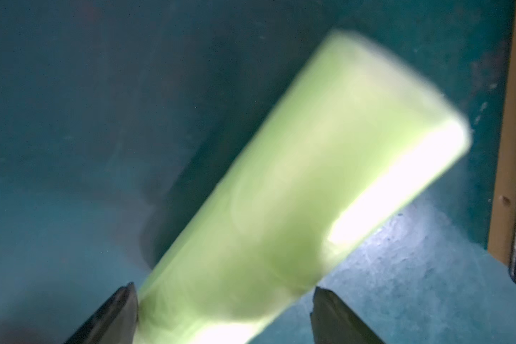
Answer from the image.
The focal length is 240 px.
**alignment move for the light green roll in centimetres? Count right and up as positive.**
[0.1, 2.6]

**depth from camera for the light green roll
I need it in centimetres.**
8.2

